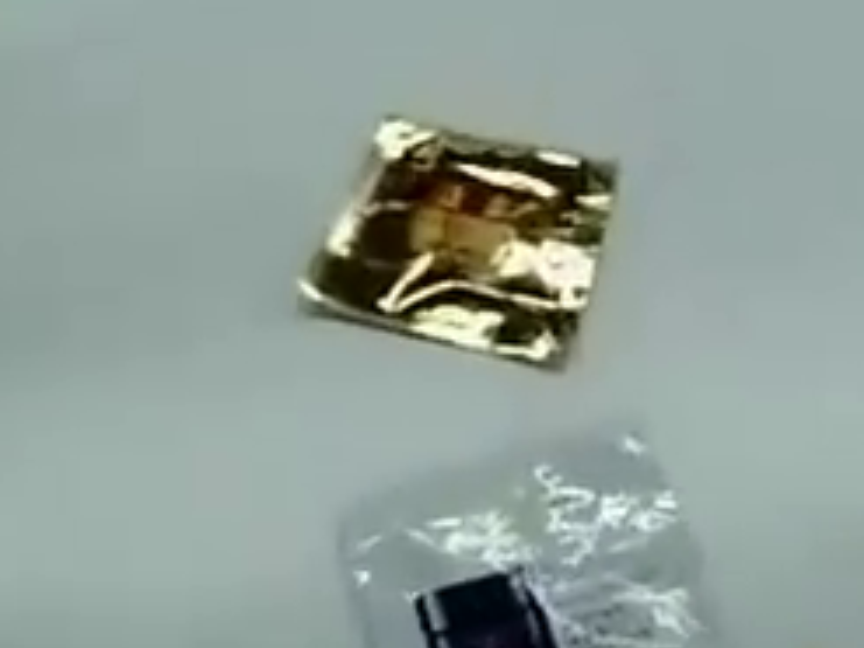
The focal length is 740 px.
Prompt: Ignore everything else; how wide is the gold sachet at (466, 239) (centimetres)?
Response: 6 centimetres

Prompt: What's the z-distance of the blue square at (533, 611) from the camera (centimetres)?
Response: 13 centimetres

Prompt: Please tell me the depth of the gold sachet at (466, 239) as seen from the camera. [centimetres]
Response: 18 centimetres

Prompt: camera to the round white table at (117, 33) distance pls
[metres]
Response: 0.23 metres

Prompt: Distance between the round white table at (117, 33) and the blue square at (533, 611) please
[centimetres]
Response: 23 centimetres

